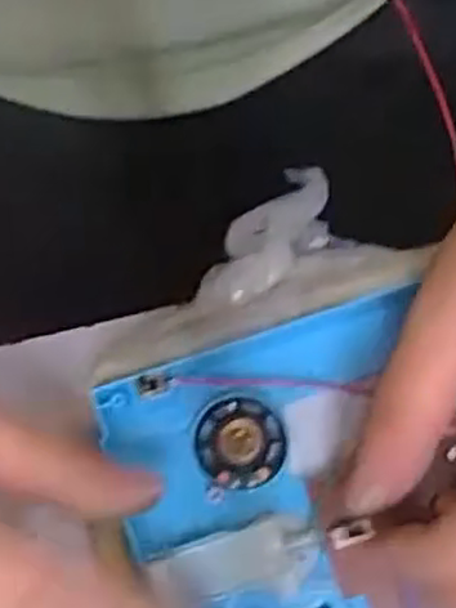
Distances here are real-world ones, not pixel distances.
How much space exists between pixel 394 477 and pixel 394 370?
0.091 feet

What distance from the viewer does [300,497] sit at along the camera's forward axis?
0.255 m

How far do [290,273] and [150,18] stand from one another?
0.282 feet

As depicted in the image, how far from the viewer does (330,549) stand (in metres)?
0.239

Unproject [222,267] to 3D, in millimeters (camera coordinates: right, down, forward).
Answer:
(-2, -11, 281)

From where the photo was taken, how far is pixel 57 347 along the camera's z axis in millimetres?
307

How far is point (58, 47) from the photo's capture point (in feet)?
0.873

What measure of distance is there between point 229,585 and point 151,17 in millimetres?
164

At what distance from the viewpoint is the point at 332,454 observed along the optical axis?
260 millimetres

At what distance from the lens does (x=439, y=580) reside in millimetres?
204

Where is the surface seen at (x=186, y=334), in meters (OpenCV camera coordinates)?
(-0.013, 0.010, 0.271)

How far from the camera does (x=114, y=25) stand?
25.9 cm

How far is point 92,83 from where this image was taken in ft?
1.139

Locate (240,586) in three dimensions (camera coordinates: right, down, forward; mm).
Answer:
(4, 82, 236)

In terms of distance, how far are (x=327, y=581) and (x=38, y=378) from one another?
130mm

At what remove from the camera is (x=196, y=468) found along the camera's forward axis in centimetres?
25.6

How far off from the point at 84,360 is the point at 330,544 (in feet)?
0.377
